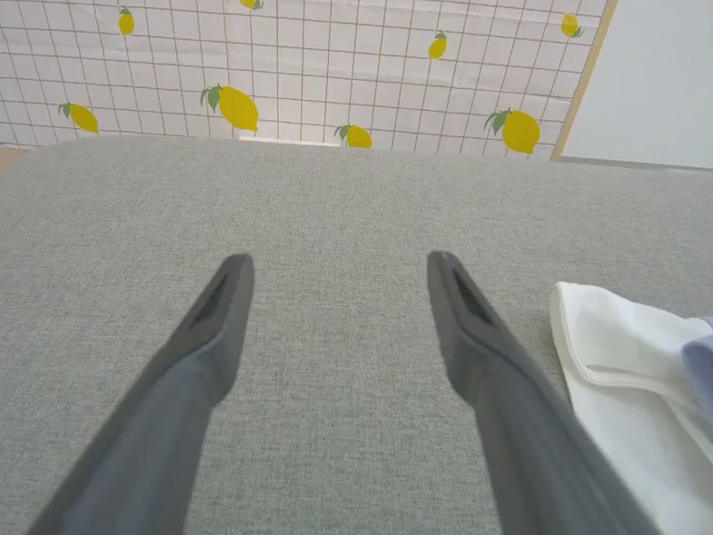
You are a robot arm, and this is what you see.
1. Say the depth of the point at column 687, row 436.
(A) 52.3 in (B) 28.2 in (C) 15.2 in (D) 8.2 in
(D)
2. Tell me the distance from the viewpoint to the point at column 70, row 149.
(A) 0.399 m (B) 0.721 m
(A)
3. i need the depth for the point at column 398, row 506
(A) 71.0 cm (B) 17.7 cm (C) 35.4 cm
(B)
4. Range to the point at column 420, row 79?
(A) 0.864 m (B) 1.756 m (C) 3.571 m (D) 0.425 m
(A)
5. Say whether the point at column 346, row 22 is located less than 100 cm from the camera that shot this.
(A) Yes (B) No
(A)
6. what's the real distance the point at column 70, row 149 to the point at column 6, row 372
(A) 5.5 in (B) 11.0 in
(B)
